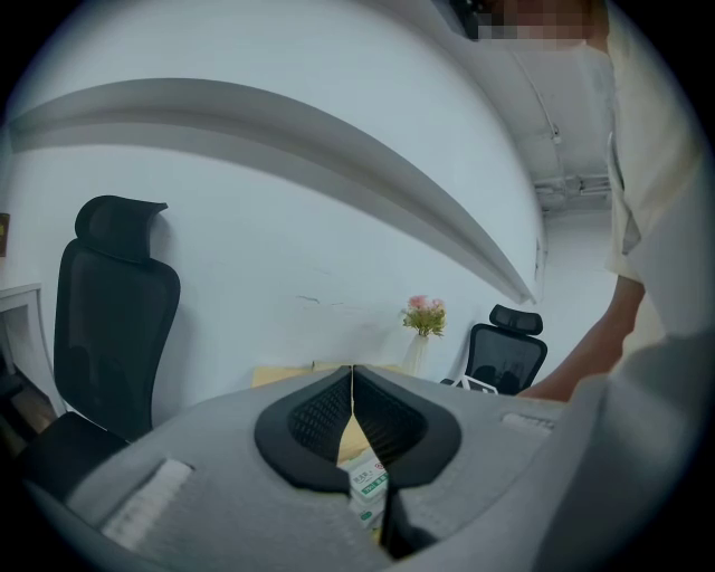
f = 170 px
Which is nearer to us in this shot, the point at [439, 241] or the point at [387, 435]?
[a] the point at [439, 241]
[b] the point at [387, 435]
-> [b] the point at [387, 435]
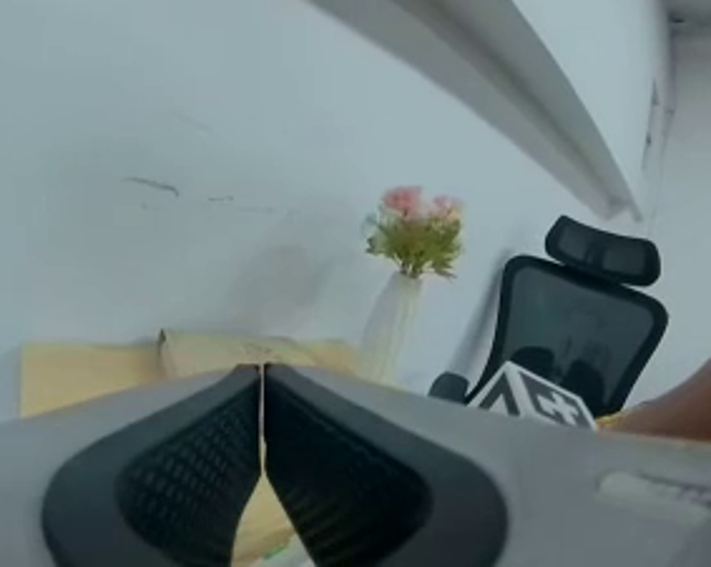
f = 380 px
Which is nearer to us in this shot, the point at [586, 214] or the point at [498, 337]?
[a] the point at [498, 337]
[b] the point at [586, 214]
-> [a] the point at [498, 337]
